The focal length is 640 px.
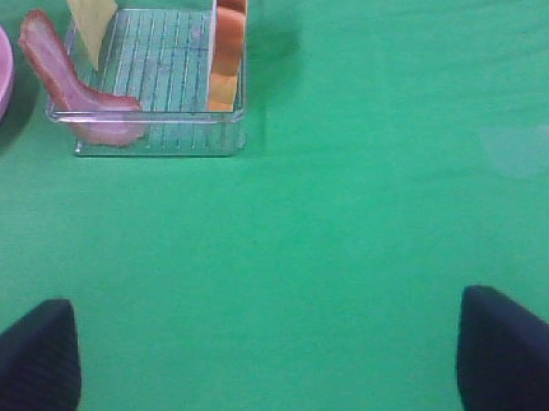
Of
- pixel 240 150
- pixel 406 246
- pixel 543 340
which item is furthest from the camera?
pixel 240 150

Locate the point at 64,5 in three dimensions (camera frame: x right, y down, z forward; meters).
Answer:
(-0.186, -0.177, 0.555)

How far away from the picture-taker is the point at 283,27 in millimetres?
547

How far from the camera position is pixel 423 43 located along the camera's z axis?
53.8 cm

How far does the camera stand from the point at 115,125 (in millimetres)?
442

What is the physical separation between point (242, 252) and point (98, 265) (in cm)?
9.1

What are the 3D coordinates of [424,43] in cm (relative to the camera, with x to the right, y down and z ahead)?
(12.7, -13.7, 53.8)

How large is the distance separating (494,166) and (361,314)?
0.159 metres

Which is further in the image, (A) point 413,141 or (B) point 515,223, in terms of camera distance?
(A) point 413,141

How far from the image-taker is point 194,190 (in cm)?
43.9

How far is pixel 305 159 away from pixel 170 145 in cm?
9.8

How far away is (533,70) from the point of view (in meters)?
0.521

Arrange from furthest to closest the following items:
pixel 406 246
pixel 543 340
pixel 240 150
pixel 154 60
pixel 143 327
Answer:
pixel 154 60 → pixel 240 150 → pixel 406 246 → pixel 143 327 → pixel 543 340

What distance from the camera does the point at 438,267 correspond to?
16.10 inches

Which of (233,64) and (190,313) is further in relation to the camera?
(233,64)

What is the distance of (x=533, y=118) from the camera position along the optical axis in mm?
489

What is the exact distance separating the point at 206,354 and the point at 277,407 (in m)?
0.050

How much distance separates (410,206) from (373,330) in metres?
0.097

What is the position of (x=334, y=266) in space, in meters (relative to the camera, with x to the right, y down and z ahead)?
(0.038, 0.039, 0.406)

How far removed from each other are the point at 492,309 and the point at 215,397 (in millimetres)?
272

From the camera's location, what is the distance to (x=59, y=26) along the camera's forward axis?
539 millimetres

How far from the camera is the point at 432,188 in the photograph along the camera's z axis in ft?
1.462

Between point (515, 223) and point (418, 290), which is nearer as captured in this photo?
point (418, 290)
